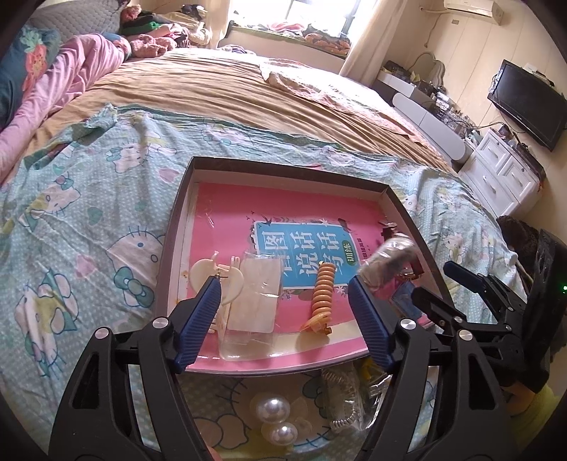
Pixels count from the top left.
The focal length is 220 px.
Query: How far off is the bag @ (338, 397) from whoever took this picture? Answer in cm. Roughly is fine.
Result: 13
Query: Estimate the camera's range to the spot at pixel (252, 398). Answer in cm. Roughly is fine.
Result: 13
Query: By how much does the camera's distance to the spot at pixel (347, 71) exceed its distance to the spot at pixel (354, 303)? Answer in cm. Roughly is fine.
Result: 196
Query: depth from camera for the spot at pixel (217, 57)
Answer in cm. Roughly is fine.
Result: 91
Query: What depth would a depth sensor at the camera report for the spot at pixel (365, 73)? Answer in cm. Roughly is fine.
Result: 209
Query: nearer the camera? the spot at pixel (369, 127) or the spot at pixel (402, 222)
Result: spot at pixel (402, 222)
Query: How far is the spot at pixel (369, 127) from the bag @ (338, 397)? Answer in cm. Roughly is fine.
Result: 71
